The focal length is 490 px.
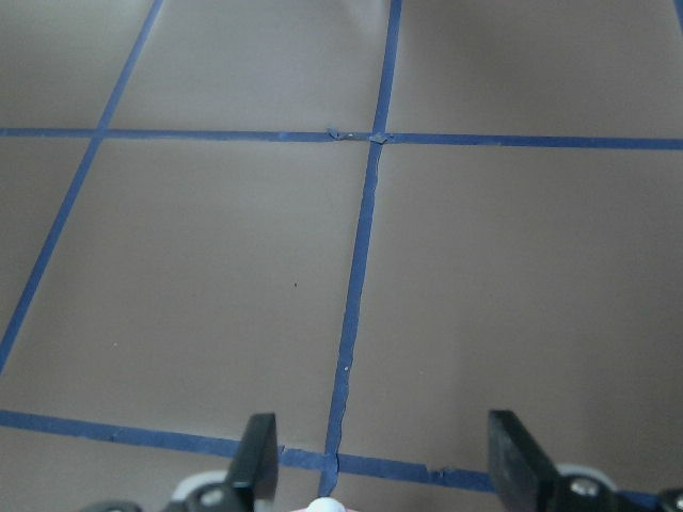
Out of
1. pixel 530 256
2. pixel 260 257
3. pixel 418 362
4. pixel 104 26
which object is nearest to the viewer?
pixel 418 362

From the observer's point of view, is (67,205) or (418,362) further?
(67,205)

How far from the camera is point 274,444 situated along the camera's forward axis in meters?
0.15

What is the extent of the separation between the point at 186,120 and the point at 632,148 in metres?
0.35

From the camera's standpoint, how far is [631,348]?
0.969 ft

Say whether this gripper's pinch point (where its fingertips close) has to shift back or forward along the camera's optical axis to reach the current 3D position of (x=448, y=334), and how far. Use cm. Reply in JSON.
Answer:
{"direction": "forward", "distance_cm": 15.3}

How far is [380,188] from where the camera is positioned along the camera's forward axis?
0.37 meters

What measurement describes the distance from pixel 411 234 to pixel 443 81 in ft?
0.48

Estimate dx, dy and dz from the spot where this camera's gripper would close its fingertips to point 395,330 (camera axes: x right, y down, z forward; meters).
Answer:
(0.020, -0.010, 0.158)

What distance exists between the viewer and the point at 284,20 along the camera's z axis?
466 mm

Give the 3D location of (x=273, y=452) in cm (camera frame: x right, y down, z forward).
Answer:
(-2.2, 5.9, 14.5)

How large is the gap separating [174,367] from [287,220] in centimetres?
12.8

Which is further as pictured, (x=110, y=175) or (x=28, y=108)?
(x=28, y=108)

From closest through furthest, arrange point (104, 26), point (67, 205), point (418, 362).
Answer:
point (418, 362), point (67, 205), point (104, 26)

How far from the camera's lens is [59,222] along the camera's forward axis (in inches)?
15.36

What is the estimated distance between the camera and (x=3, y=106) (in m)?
0.46

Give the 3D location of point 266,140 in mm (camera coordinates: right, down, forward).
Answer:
(-67, -92, 403)

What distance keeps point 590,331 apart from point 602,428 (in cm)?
5.7

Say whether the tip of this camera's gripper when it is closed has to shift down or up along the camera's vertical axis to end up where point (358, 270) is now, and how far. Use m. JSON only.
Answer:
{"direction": "up", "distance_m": 0.048}

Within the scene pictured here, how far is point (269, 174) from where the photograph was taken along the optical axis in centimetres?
38.7

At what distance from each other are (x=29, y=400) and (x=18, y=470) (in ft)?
0.14

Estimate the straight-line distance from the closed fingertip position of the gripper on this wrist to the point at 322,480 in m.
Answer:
0.14

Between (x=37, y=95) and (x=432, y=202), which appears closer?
(x=432, y=202)

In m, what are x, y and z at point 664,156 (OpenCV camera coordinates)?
(0.227, -0.069, 0.352)

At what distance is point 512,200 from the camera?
1.150 feet

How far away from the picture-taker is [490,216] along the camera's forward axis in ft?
1.14

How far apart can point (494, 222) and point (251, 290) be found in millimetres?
176
